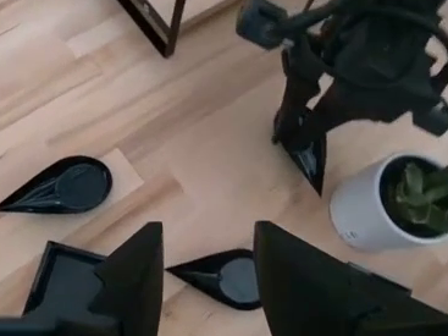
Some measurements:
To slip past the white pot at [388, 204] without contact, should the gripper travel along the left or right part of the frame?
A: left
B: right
A
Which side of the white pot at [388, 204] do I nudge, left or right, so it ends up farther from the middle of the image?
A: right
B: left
B
